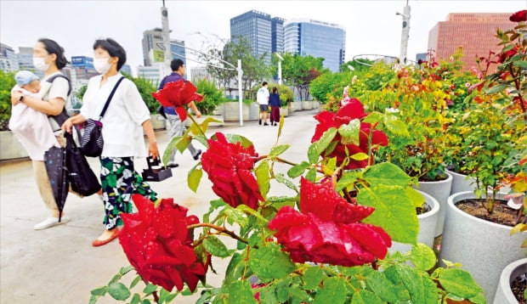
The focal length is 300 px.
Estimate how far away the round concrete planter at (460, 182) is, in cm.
247.1
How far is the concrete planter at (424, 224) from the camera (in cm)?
164.4
